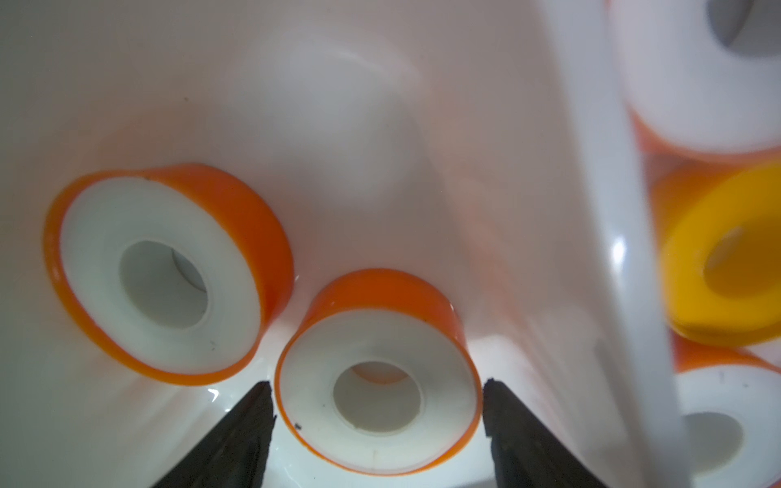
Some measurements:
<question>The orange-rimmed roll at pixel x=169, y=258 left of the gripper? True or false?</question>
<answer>true</answer>
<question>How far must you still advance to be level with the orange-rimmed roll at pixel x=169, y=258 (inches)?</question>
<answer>roughly 1.0 in</answer>
